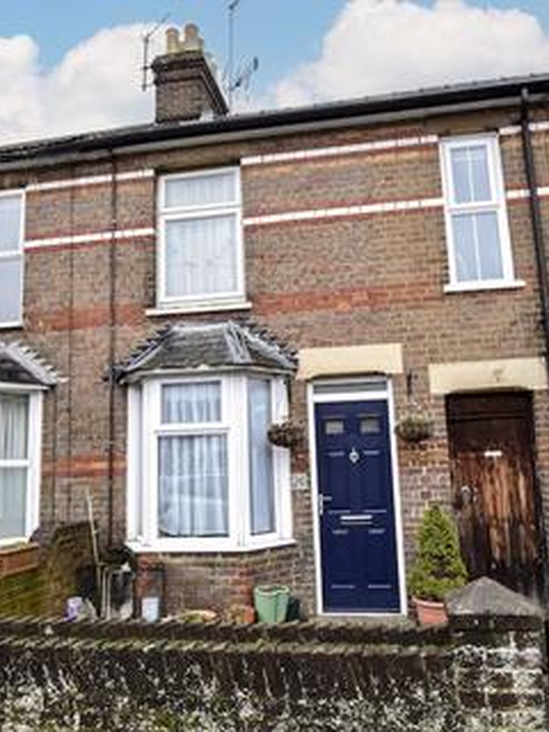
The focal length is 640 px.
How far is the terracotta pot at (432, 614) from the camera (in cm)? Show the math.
Edges: (414, 611), (446, 611)
Real size ≈ 32.3 cm
Apparent size = 446 - 414 = 32 px
Depth = focal length * real size / apparent size = 640 * 32.3 / 32 = 646.0 cm
